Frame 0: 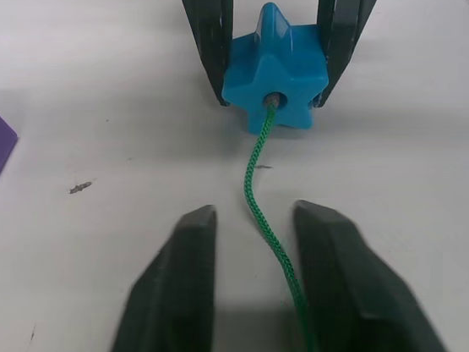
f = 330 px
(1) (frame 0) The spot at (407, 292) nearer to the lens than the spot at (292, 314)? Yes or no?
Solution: yes
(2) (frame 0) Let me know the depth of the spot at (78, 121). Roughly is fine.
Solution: 13 cm
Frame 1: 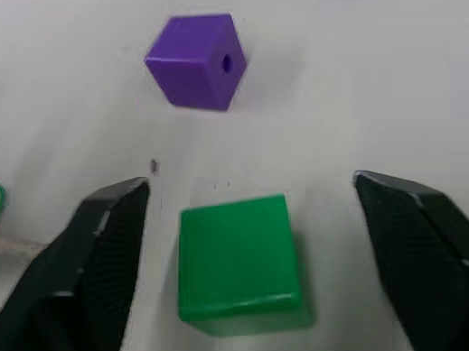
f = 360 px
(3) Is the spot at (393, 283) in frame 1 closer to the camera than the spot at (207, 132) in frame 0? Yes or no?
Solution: yes
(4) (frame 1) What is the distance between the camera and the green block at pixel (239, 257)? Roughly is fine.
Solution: 9 cm
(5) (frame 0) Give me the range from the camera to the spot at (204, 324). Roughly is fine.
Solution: 7 cm
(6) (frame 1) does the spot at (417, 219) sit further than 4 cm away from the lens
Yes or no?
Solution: yes
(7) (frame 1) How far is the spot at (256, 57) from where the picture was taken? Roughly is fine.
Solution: 17 cm
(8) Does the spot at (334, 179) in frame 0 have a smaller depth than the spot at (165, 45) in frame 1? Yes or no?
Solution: yes
